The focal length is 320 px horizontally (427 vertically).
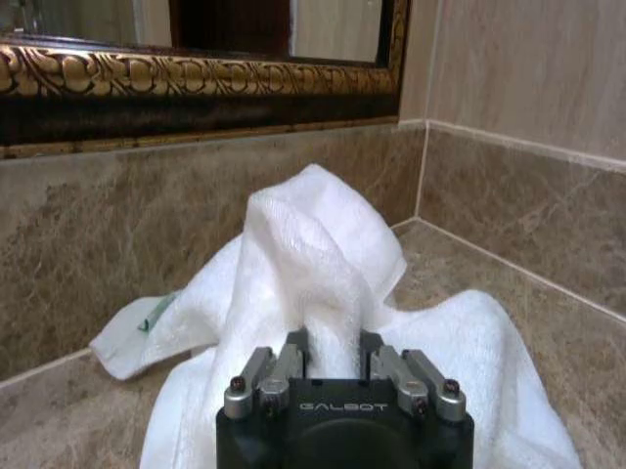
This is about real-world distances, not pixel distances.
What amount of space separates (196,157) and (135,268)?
8.6 centimetres

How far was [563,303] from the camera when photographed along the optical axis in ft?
1.191

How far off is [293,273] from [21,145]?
18.8cm

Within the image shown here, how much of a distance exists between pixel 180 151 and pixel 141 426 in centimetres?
15.9

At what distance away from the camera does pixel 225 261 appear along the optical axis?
0.246 meters

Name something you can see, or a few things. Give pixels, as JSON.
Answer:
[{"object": "towel", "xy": [323, 275]}]

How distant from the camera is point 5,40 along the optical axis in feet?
0.620

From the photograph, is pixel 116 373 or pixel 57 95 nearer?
pixel 57 95

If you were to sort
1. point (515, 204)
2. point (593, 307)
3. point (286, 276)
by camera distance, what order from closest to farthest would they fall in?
point (286, 276) < point (593, 307) < point (515, 204)

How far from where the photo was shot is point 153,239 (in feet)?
0.882

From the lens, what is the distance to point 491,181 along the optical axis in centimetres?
42.8

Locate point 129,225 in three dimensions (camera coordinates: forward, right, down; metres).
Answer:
(0.255, -0.152, -0.008)

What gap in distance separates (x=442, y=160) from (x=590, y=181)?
176 millimetres

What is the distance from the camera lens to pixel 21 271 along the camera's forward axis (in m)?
0.218

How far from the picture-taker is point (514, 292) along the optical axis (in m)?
0.376

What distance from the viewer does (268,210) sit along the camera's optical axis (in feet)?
0.680

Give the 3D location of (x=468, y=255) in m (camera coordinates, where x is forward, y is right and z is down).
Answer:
(0.441, 0.209, 0.018)

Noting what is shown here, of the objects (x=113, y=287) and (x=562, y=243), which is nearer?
(x=113, y=287)
